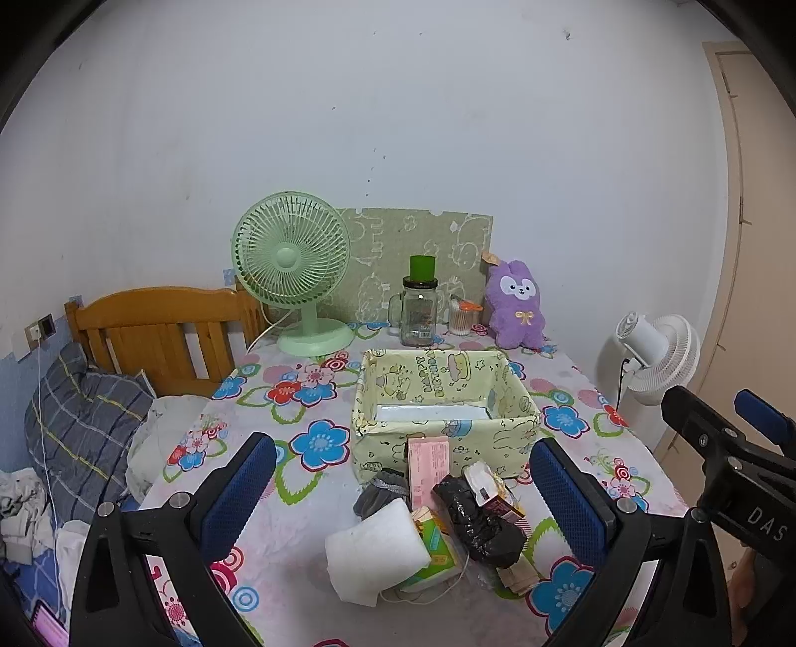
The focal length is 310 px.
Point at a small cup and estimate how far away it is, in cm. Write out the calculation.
Location: (463, 318)
Edges: (448, 312), (477, 323)
Span in the image = √((477 − 448)² + (323 − 312)²) = 31 px
Actual span ≈ 7.6 cm
Distance from the camera = focal length × actual span / span in the image = 310 × 7.6 / 31 = 76.0 cm
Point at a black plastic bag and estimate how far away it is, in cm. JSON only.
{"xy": [478, 517], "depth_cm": 23.6}
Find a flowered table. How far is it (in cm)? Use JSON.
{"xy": [308, 492], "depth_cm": 31.3}
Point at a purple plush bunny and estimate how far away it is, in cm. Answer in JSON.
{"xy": [514, 306], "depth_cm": 65.0}
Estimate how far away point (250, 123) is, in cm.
53.5
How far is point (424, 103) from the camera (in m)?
0.548
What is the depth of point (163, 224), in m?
0.616
